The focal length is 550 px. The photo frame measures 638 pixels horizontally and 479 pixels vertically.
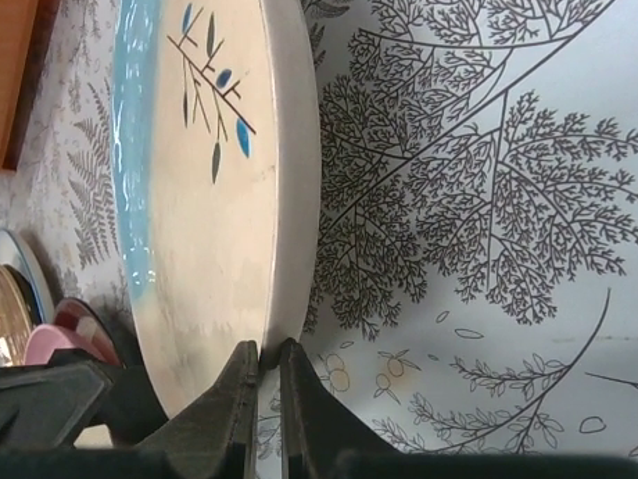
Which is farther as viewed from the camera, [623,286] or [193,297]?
[193,297]

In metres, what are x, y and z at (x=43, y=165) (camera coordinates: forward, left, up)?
(0.440, 0.228, 0.061)

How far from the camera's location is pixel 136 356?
0.34m

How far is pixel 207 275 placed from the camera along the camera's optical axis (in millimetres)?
214

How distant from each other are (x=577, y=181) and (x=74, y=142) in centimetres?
34.2

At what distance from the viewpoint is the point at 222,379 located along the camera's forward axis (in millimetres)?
107

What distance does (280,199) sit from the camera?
12.5 cm

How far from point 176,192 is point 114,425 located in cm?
13.3

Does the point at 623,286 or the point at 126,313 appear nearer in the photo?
the point at 623,286

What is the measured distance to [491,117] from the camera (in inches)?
5.80

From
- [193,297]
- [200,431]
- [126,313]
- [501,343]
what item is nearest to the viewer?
[200,431]

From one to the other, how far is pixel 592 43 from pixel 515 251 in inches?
2.01

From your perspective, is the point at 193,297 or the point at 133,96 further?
the point at 133,96

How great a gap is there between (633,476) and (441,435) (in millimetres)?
149

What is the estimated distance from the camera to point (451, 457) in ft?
0.11

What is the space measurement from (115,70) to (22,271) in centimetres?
29.7

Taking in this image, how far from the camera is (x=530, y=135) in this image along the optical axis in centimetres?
14.0

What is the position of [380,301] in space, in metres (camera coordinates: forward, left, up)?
(0.185, -0.021, -0.021)

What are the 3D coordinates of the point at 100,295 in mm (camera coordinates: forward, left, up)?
(387, 160, -40)

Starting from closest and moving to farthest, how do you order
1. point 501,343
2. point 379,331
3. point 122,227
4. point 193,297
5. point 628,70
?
point 628,70 → point 501,343 → point 379,331 → point 193,297 → point 122,227

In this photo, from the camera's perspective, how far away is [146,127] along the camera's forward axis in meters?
0.26

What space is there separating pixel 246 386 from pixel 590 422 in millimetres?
91

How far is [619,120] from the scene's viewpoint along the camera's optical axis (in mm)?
125
